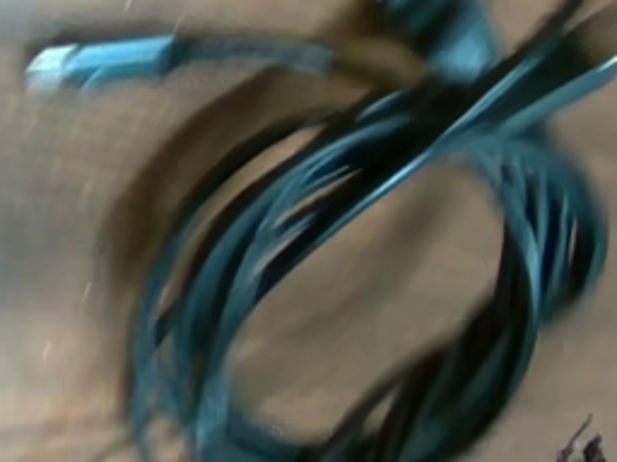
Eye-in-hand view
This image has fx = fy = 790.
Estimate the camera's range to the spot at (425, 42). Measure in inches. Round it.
Approximately 8 inches
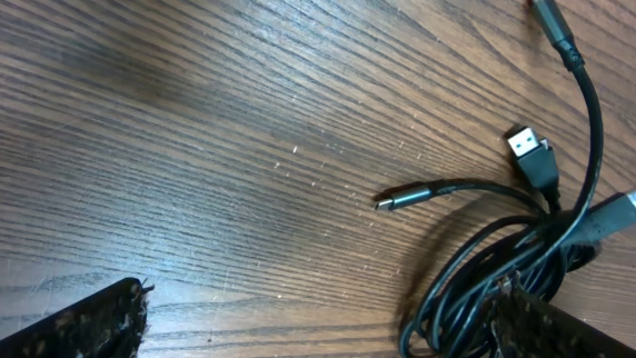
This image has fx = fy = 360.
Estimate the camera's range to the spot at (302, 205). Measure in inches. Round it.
Approximately 7 inches
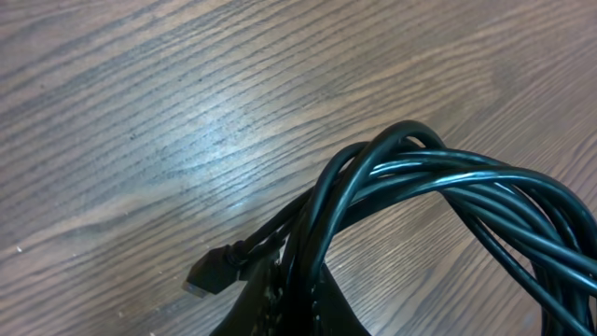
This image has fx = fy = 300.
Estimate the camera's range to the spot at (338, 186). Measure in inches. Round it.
Approximately 3 inches
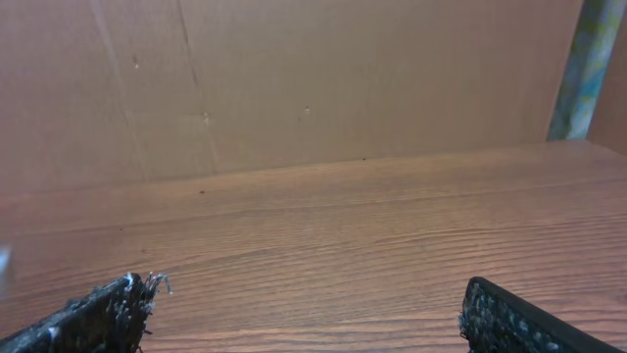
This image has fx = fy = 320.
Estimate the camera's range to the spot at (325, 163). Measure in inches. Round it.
Approximately 25 inches
